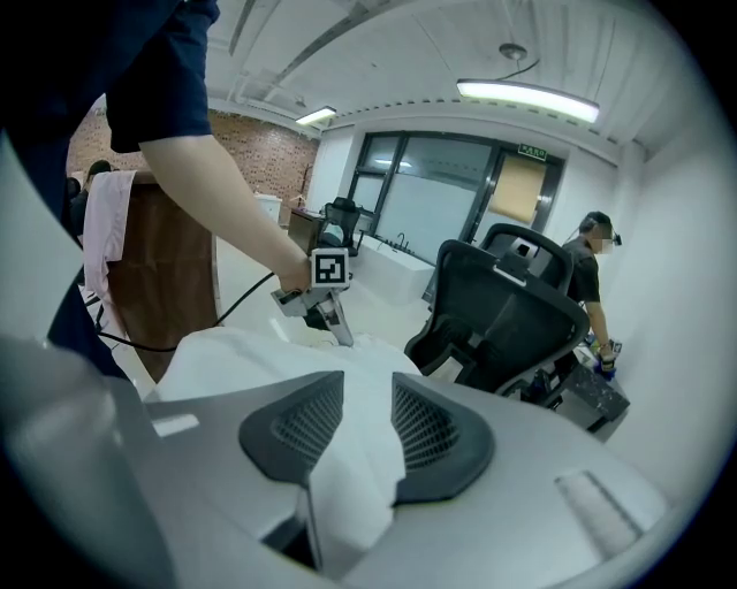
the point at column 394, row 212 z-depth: 10ft
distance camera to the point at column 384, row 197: 10ft
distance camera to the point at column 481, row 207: 7ft
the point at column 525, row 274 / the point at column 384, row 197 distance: 10ft
